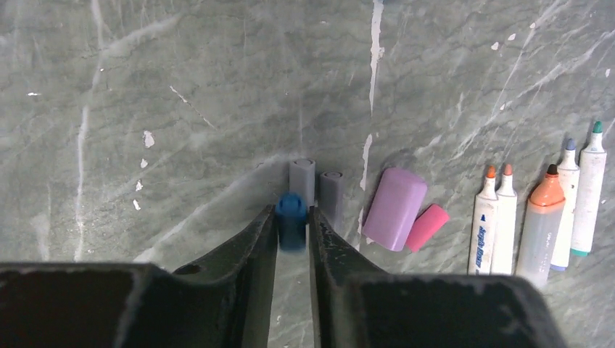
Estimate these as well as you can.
In image terms, is the pink cap @ (432,219) left of the end effector? no
how far till the fingertips are even with the pink cap @ (432,219)
I need it in mm. Leave out the unit. 16
